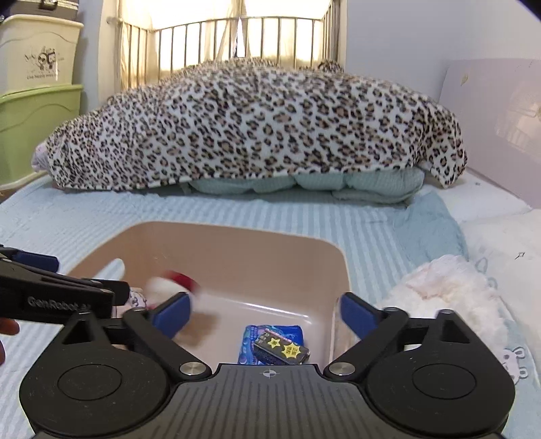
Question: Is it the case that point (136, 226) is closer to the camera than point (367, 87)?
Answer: Yep.

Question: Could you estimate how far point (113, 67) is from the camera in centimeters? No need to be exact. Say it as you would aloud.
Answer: One hundred fifteen centimetres.

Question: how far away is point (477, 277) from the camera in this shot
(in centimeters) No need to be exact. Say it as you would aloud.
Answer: Twenty-two centimetres.

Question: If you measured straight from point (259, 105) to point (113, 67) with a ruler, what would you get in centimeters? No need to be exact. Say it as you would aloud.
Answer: One hundred forty-two centimetres.

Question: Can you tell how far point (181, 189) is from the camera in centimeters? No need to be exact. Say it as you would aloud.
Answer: Sixty-nine centimetres.

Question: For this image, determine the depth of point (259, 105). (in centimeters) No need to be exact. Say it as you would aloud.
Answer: Fifty-six centimetres.

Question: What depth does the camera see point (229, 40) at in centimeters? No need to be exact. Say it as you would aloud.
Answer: One hundred forty-six centimetres.

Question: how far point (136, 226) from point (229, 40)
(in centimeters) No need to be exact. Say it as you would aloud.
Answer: One hundred eighty-six centimetres.

